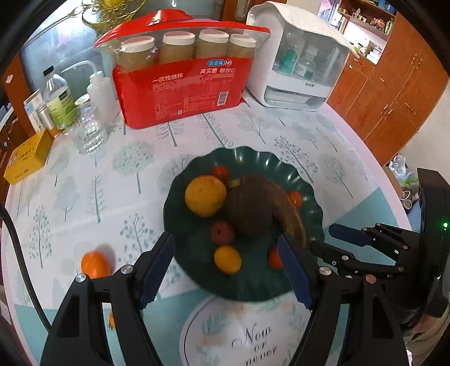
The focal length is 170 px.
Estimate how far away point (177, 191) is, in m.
0.240
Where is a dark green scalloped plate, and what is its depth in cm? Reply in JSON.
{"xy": [276, 170], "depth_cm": 29.0}
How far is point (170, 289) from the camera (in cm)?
19.3
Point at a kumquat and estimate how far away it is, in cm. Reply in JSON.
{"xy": [227, 259], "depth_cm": 19.5}
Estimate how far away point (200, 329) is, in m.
0.170
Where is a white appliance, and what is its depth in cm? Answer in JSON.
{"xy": [301, 62], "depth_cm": 31.2}
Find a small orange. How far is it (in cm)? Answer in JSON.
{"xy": [94, 265], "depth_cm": 15.8}
